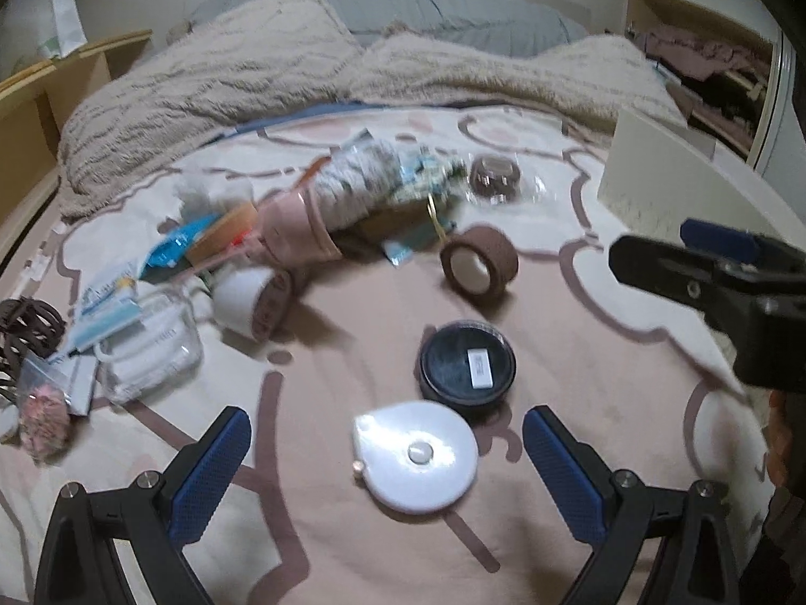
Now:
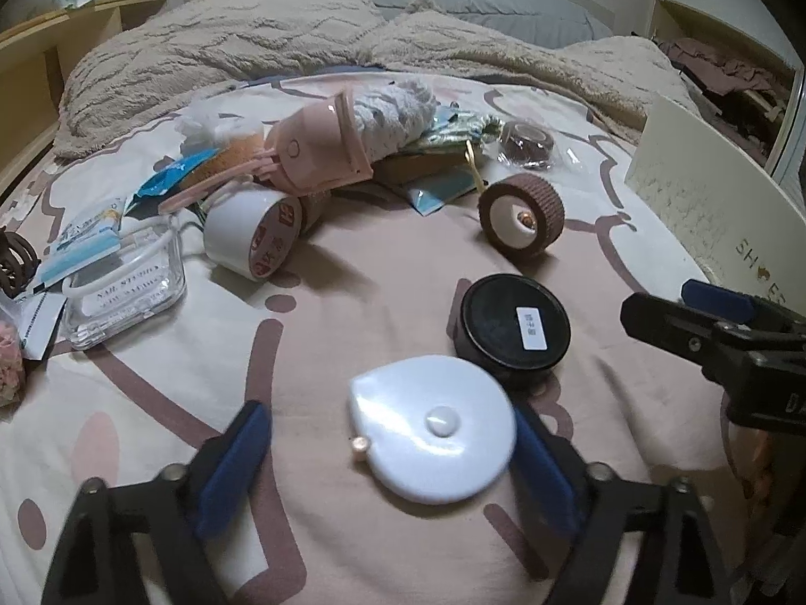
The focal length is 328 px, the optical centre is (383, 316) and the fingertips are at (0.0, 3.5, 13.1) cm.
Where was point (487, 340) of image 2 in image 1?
[442, 382]
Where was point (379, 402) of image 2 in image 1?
[373, 434]
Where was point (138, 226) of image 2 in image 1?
[152, 290]
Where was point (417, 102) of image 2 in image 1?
[381, 166]
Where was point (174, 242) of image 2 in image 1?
[188, 311]
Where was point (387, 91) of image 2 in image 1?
[354, 159]
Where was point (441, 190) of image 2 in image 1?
[411, 238]
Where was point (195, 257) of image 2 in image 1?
[206, 321]
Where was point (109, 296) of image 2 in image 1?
[139, 360]
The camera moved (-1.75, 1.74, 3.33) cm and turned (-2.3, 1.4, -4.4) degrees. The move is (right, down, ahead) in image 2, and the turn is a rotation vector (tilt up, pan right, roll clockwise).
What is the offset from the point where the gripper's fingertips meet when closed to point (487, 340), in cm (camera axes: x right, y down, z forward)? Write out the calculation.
In image 1: (442, 382)
Lens distortion: small
Corrected for the turn = (442, 382) rotated by (2.3, -1.4, 4.4) degrees = (429, 372)
Parallax in x = 429 − 487 = -58 px
Pixels from centre = 429 − 383 = 46 px
Depth = (focal length × move right − pixels from centre × move ahead) / parallax = (328 × (-1.75) − 46 × 3.33) / (-58) = (-574 − 153.18) / (-58) = -727.18 / (-58) = 12.5 cm
Right of the camera ≈ 4.1 cm
Down from the camera ≈ 1.0 cm
Offset = (right, down, depth) − fingertips = (4.1, 1.0, 12.5) − (0.0, 3.5, 13.1) = (4.1, -2.5, -0.6) cm
Between the fingers? no
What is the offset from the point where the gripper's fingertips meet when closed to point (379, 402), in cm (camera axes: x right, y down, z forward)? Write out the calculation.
In image 1: (373, 434)
Lens distortion: too large to triangulate
Depth ≈ 10.2 cm
Right of the camera = (x − centre x) × depth / focal length = (379 − 383) × 10.2 / 328 = -0.1 cm
Down from the camera = (y − centre y) × depth / focal length = (402 − 316) × 10.2 / 328 = 2.7 cm
Offset = (right, down, depth) − fingertips = (-0.1, 2.7, 10.2) − (0.0, 3.5, 13.1) = (-0.1, -0.8, -2.9) cm
Between the fingers? maybe
